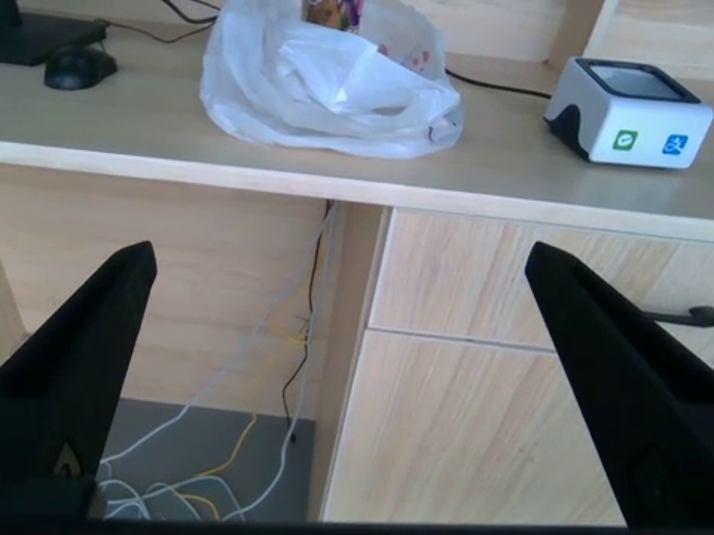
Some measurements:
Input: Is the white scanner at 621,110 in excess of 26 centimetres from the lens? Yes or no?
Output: Yes
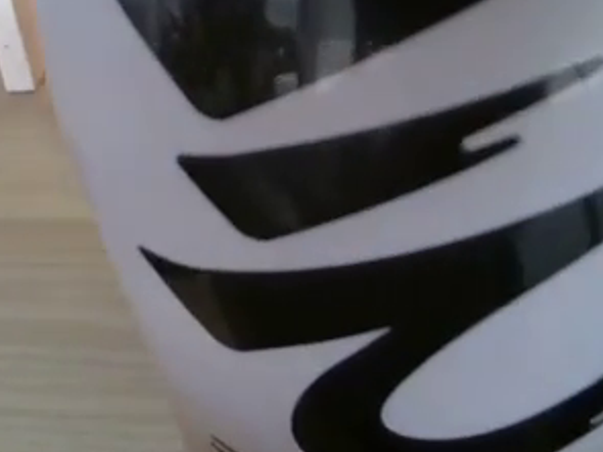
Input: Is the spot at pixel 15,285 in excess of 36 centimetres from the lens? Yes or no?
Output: No
